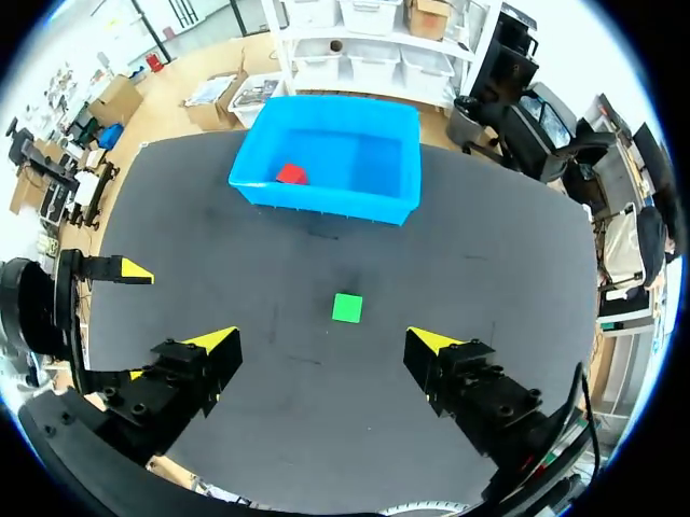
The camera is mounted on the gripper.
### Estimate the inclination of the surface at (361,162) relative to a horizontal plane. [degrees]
roughly 1 deg

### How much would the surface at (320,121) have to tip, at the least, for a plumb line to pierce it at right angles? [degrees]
roughly 84 deg

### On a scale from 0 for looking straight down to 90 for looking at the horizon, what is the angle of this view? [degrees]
roughly 13 deg

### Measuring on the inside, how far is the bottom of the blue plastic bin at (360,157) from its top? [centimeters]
roughly 7.0 cm

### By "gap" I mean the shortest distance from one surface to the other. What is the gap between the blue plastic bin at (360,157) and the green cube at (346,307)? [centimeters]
roughly 9.2 cm

